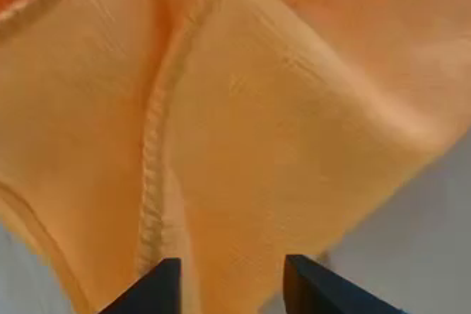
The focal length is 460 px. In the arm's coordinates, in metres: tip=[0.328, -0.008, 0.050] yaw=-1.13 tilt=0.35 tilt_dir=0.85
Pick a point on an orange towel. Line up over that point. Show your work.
Orange towel: at (181, 95)
Spot straight below the gripper: (235, 260)
Error right in the picture ≈ -0.013 m
Error up in the picture ≈ 0.045 m
Picture right, in the arm's axes = (cos(yaw), sin(yaw)) = (cos(-1.13), sin(-1.13)) = (0.427, -0.904)
Picture up, in the arm's axes = (-sin(yaw), cos(yaw)) = (0.904, 0.427)
Move = error right × picture right + error up × picture up = -0.013 × (0.427, -0.904) + 0.045 × (0.904, 0.427) = (0.035, 0.031) m
Goal = tip + move = (0.328, -0.008) + (0.035, 0.031) = (0.363, 0.023) m
Length of the move = √(0.035² + 0.031²) = 0.047 m
Already lined up (within 0.02 m)? 0.047 ≥ 0.02, so no
